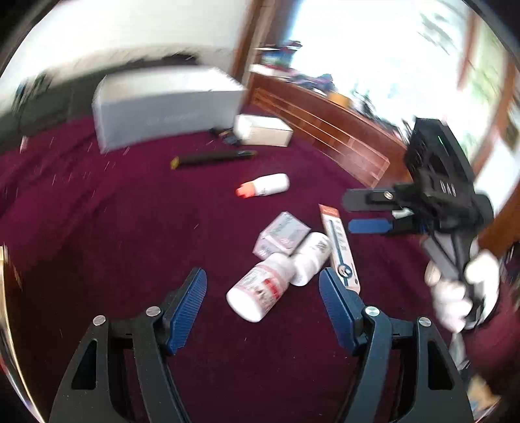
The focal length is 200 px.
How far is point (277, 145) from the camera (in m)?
0.423
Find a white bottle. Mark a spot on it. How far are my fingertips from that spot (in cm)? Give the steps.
Where the fingertips would meet: at (259, 272), depth: about 13.1 cm
White bottle: at (255, 294), depth: about 14.7 cm
Ahead = object depth - fingertip depth = 14.7 - 13.1 = 1.6 cm
Right of the fingertips: about -0.3 cm
Down from the fingertips: about 2.3 cm
Distance = sqrt(ahead^2 + right^2 + down^2) = sqrt(1.6^2 + (-0.3)^2 + 2.3^2) = 2.8 cm
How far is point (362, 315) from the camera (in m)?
0.067
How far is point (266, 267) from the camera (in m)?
0.169
